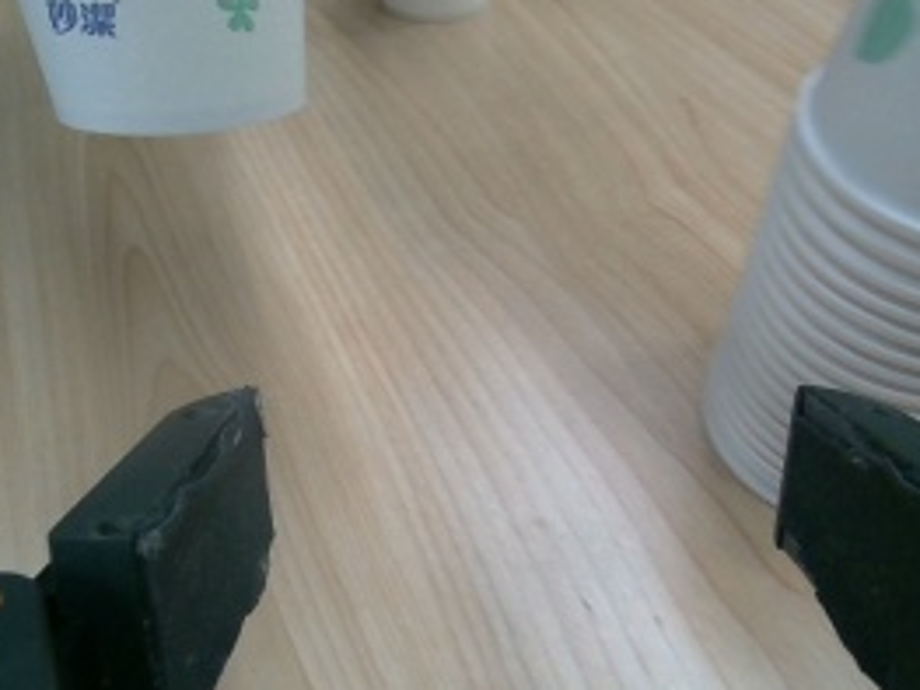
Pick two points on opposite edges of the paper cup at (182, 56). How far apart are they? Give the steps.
Physical span ≈ 5.2 cm
Edges: (36, 56), (302, 56)
Span in the image = 302 − 36 = 266 px
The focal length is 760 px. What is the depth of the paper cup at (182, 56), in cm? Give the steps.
Depth = focal length × physical span ÷ span in the image = 760 × 5.2 ÷ 266 = 14.9 cm
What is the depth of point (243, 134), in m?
0.315
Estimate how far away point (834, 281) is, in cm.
14.8
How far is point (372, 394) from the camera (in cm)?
23.3
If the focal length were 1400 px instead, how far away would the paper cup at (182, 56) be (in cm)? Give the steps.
Depth = focal length × physical span ÷ span in the image = 1400 × 5.2 ÷ 266 = 27.4 cm
